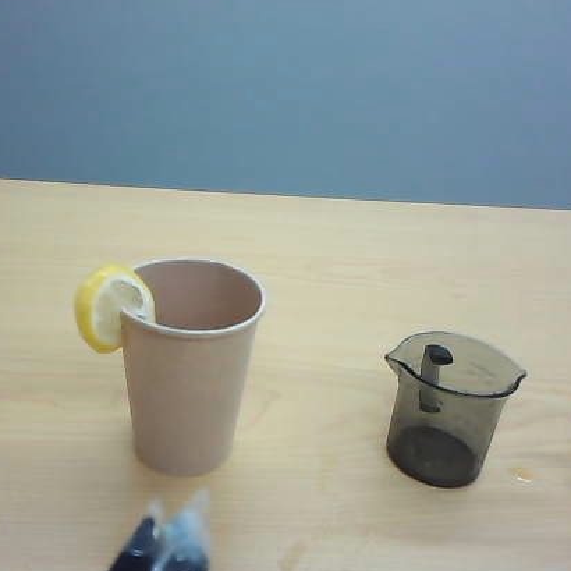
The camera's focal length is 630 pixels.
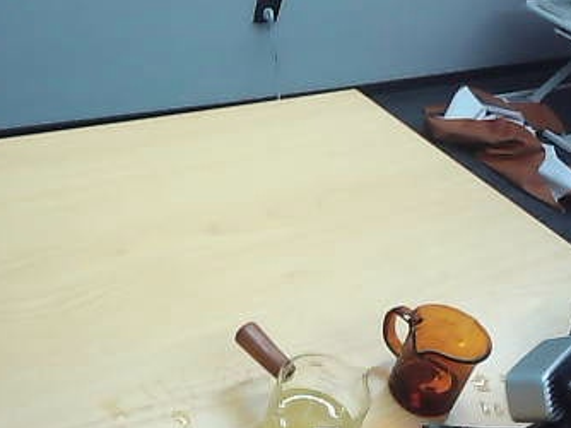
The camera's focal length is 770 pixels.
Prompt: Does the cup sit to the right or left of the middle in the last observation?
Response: Right.

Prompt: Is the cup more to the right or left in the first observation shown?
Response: Left.

